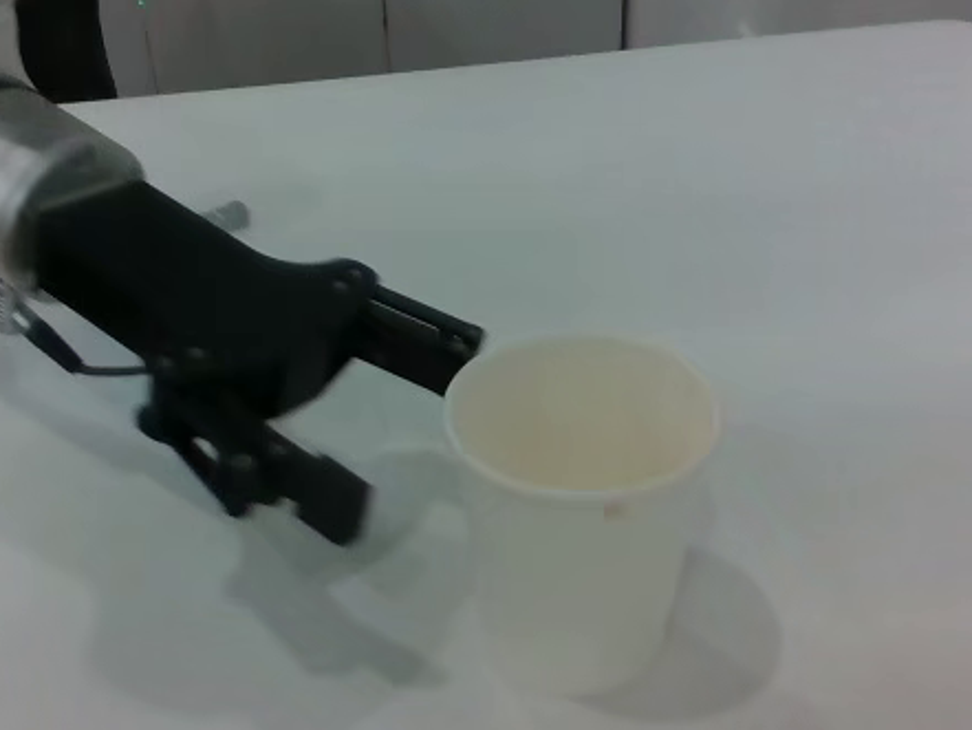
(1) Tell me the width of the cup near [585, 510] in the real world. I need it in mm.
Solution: I'd estimate 57 mm.
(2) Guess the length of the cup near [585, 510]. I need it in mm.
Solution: I'd put the cup near [585, 510] at 106 mm.
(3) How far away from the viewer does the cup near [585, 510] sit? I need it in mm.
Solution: Estimated at 327 mm.
